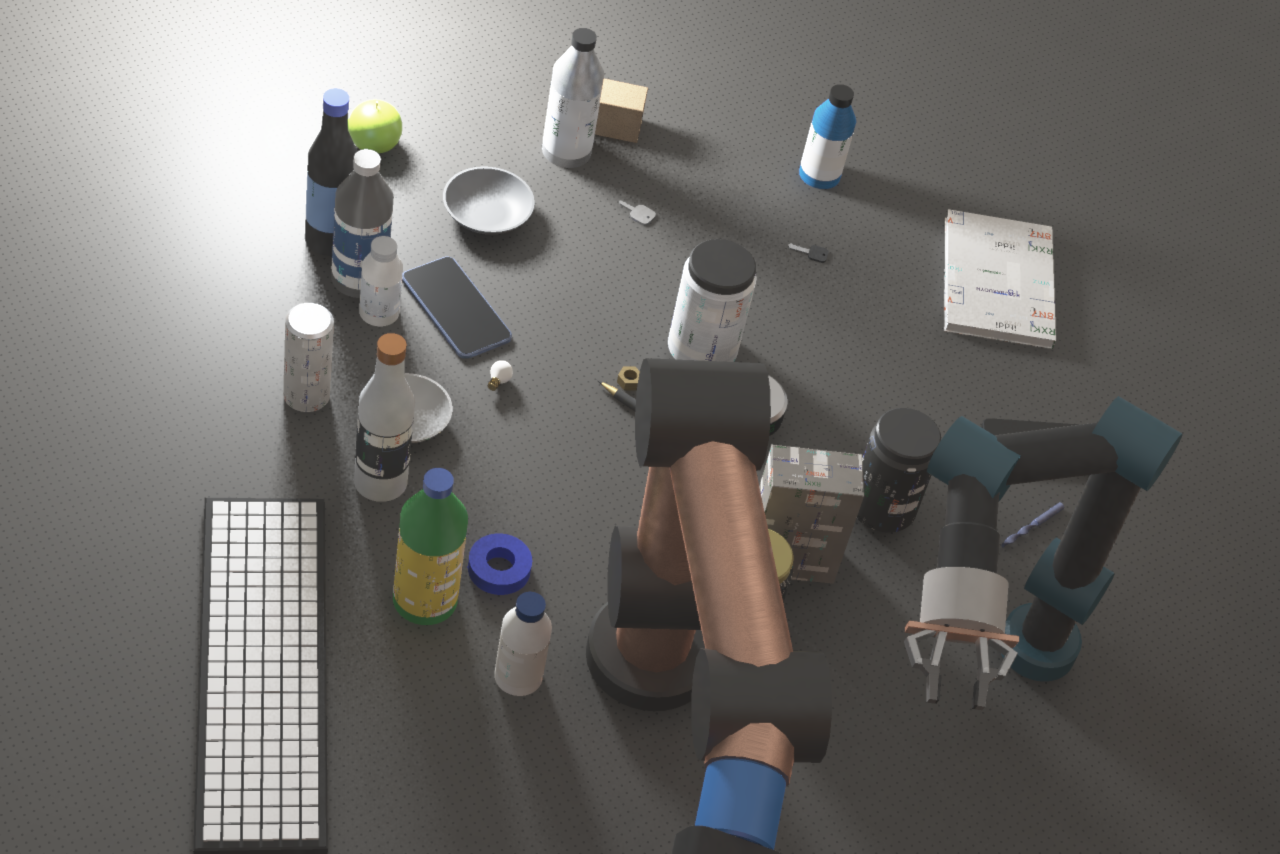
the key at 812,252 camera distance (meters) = 2.88
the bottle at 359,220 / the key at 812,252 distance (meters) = 0.60
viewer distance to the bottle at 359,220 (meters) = 2.63
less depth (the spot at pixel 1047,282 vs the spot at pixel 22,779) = spot at pixel 22,779
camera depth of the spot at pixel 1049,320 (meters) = 2.84
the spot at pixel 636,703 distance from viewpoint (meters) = 2.40
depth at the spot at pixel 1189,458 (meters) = 2.75
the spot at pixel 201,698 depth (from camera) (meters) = 2.33
